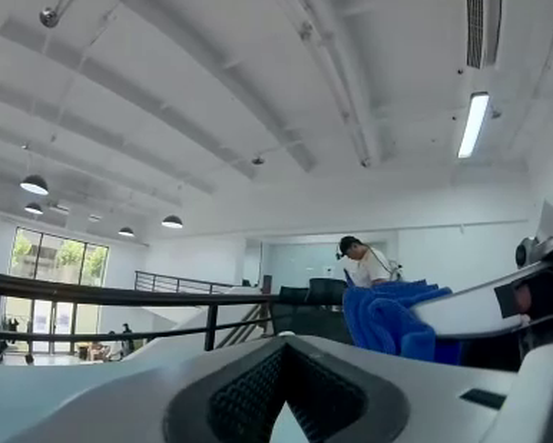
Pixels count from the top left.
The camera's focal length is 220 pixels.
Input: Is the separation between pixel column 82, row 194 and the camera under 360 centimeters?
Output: no
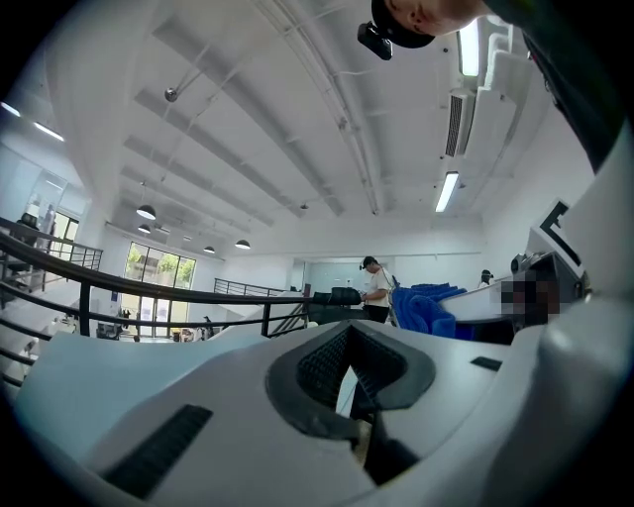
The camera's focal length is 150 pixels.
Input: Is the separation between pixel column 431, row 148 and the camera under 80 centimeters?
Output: no
